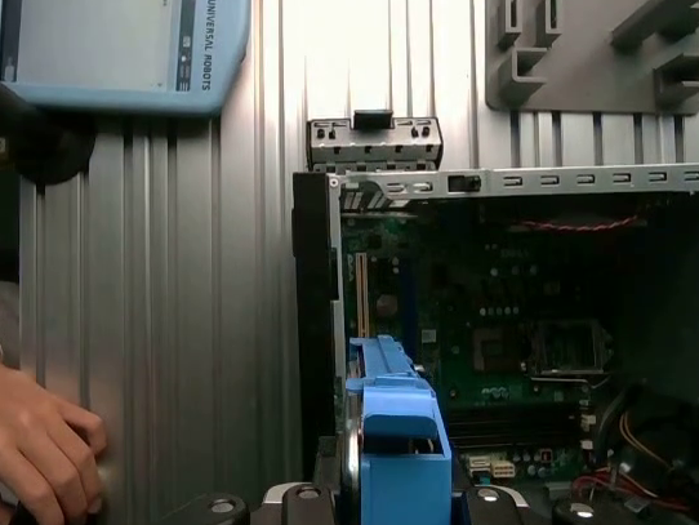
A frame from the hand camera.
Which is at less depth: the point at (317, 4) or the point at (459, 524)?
The point at (459, 524)

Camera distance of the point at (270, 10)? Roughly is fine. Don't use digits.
Forty-seven centimetres

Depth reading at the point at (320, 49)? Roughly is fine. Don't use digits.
Forty-seven centimetres

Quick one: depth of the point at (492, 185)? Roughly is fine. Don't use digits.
Thirty centimetres

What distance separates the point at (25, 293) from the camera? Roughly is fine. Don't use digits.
Forty-five centimetres

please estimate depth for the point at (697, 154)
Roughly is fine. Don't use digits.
Forty-eight centimetres

